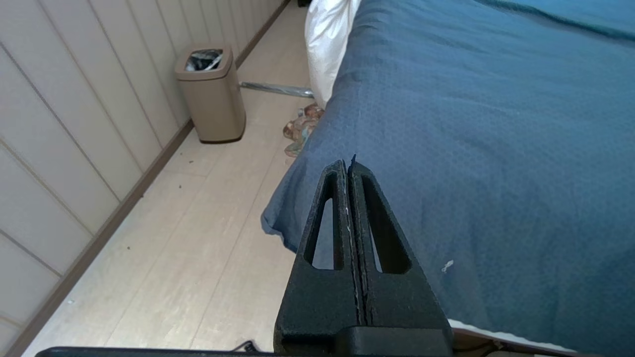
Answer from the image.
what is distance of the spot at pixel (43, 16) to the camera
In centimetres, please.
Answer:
It's 81 centimetres away.
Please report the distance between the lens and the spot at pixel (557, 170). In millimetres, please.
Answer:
Its depth is about 289 millimetres.
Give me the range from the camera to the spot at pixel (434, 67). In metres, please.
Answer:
It's roughly 0.35 metres from the lens.
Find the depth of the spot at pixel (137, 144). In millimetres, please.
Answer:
It's 1211 millimetres away.
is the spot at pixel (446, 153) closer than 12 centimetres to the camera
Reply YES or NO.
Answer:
NO
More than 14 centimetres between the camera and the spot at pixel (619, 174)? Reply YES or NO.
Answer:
YES
